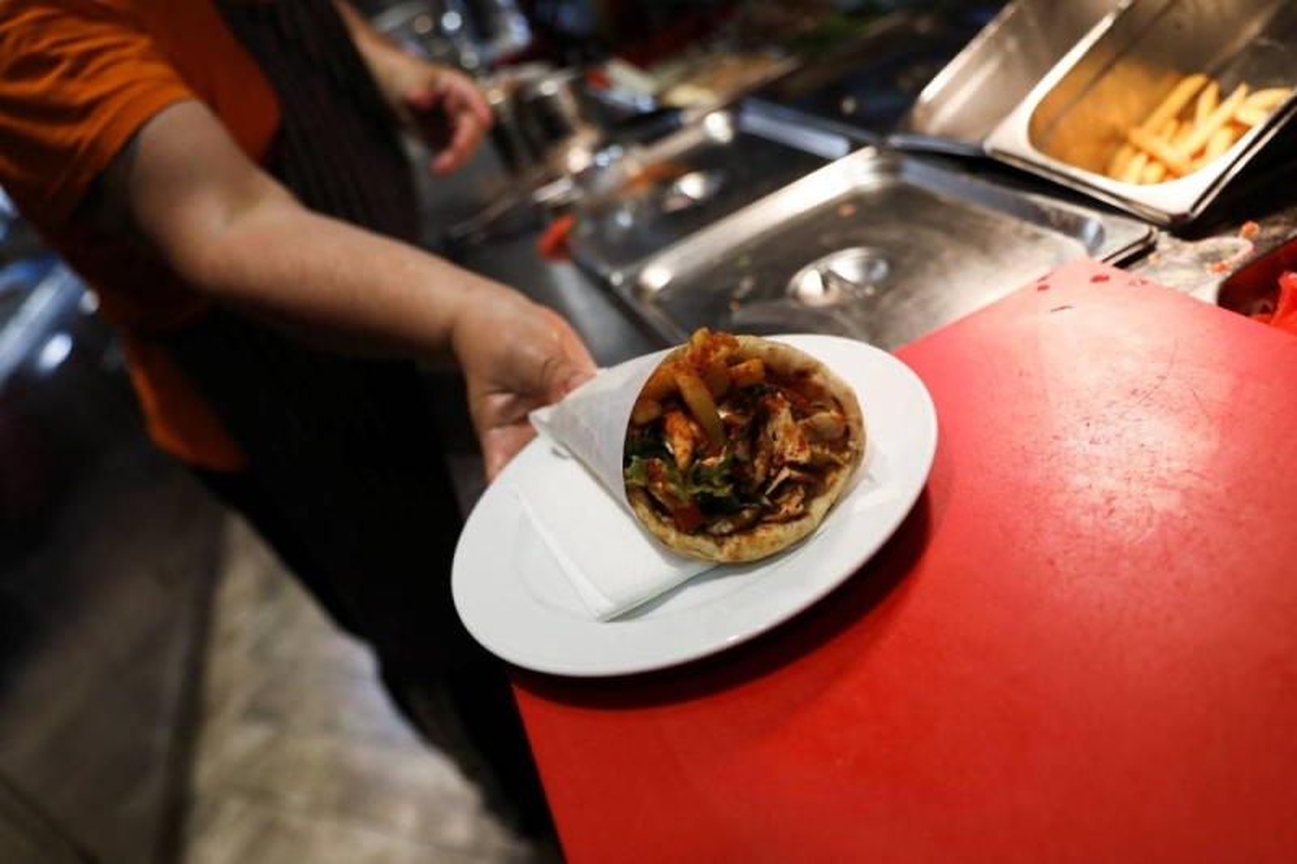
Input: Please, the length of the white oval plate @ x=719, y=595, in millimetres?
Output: 265
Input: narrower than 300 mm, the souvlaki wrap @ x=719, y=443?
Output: yes
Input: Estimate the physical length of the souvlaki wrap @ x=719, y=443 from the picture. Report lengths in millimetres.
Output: 185
